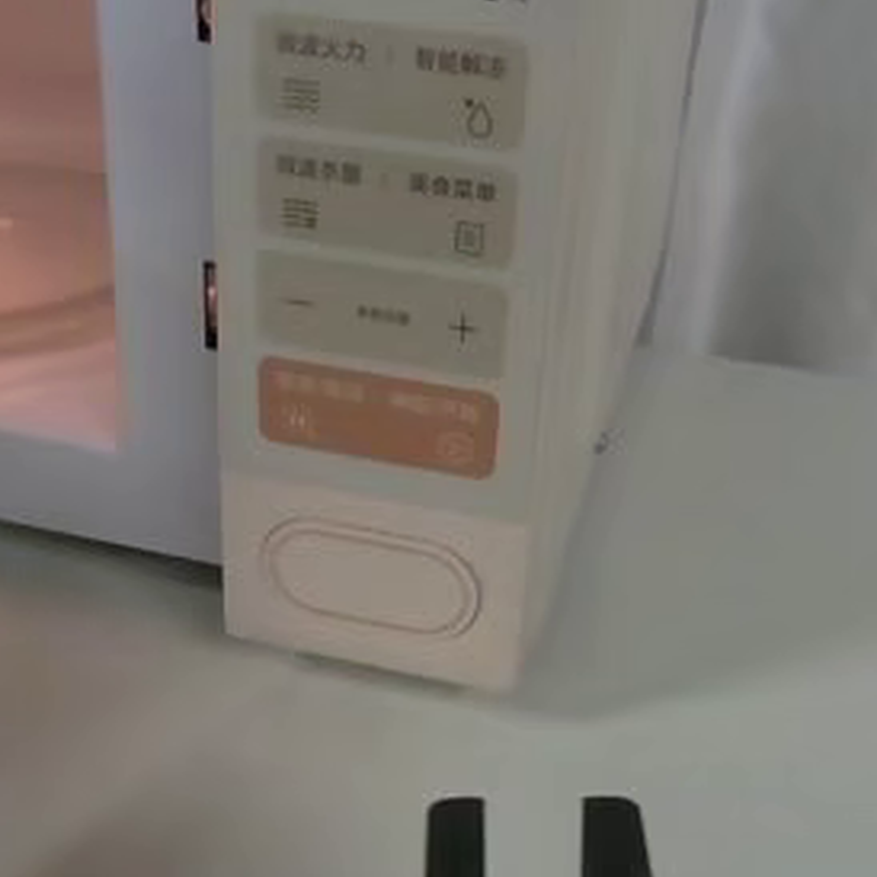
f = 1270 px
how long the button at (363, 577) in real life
5.6cm

